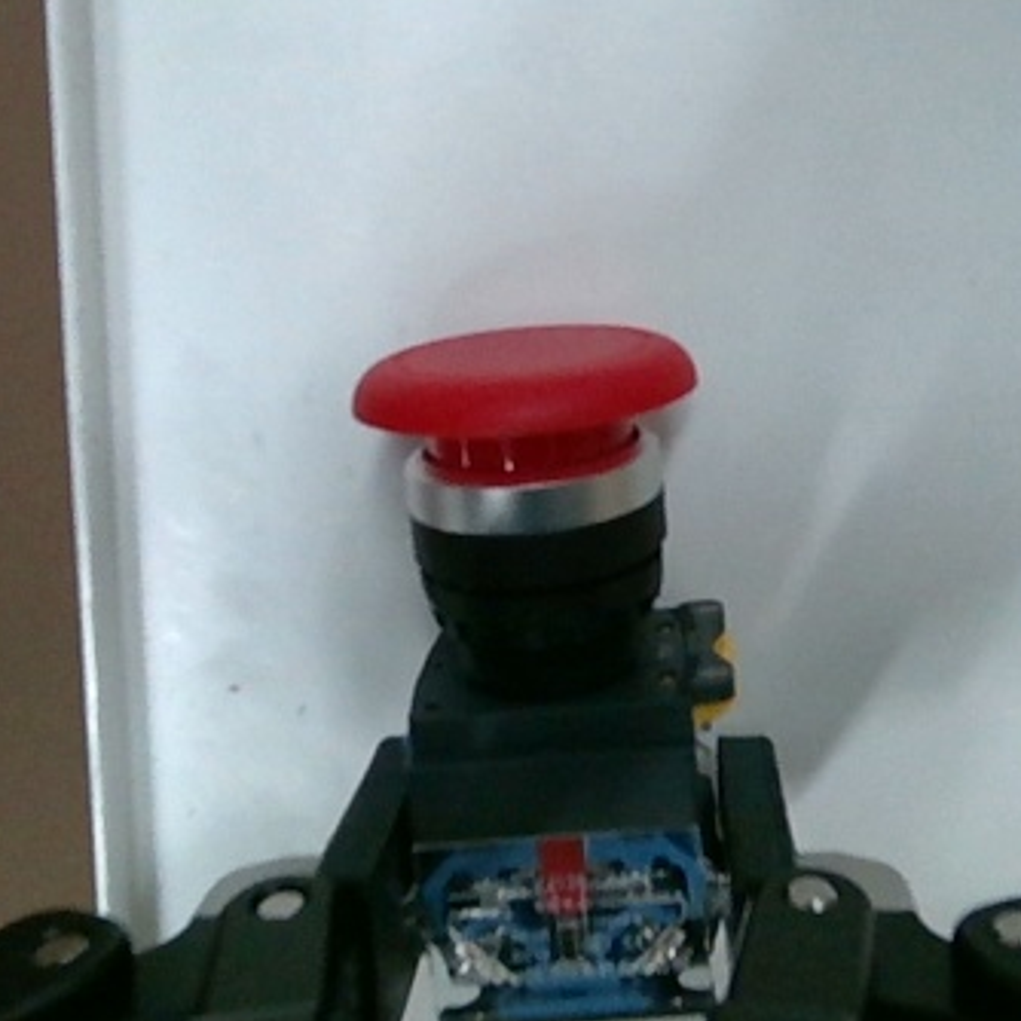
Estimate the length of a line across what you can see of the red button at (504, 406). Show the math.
Actual size ≈ 3.8 cm
Endpoints: (366, 419), (689, 390)
Size in pixels = √((689 − 366)² + (419 − 390)²) = 324 px
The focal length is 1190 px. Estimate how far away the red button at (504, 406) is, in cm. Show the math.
Distance from the camera = focal length × actual size / size in pixels = 1190 × 3.8 / 324 = 14.0 cm
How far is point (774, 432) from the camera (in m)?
0.195
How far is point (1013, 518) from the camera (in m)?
0.201
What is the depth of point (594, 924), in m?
0.134
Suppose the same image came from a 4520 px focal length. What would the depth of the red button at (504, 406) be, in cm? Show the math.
Distance from the camera = focal length × actual size / size in pixels = 4520 × 3.8 / 324 = 53.0 cm
